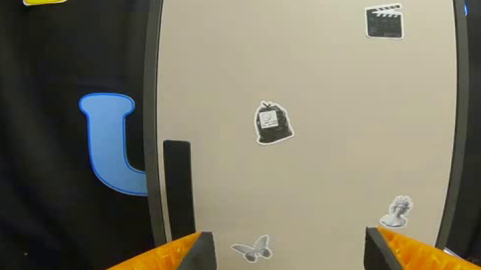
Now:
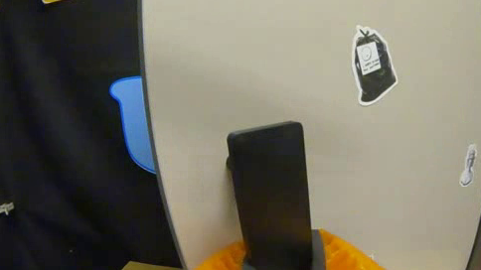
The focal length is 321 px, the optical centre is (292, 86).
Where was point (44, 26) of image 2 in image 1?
[21, 28]
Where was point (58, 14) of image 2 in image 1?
[36, 18]
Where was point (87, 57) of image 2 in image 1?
[60, 66]
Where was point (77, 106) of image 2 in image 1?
[45, 114]
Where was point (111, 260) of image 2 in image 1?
[64, 268]
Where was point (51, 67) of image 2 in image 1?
[24, 71]
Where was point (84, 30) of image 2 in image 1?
[60, 38]
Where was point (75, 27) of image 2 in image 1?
[51, 34]
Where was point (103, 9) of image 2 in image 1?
[81, 20]
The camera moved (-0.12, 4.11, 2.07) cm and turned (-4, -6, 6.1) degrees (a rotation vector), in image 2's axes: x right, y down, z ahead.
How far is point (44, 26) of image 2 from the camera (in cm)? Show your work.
Same point in image 1: (21, 28)
Lens distortion: too large to triangulate
Depth ≈ 70.2 cm
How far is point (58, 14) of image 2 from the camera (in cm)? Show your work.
Same point in image 1: (36, 18)
Lens distortion: too large to triangulate
Depth ≈ 70.9 cm
